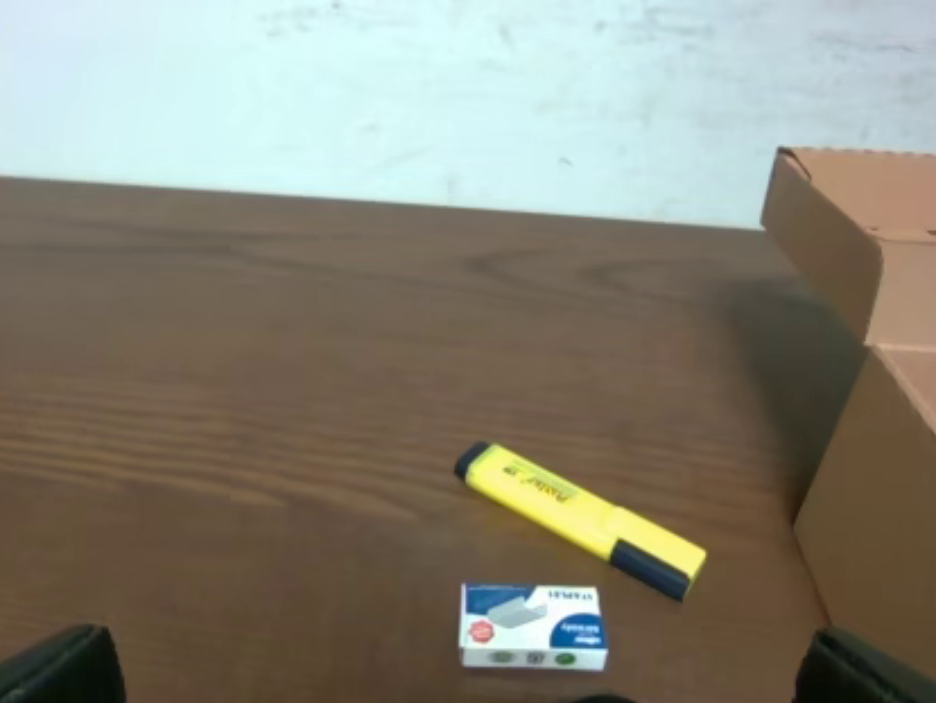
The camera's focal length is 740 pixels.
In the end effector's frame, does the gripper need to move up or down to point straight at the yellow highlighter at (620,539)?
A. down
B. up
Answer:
A
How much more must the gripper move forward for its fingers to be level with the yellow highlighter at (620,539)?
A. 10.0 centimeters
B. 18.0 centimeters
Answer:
B
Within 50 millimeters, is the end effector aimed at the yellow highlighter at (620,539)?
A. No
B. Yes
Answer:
A
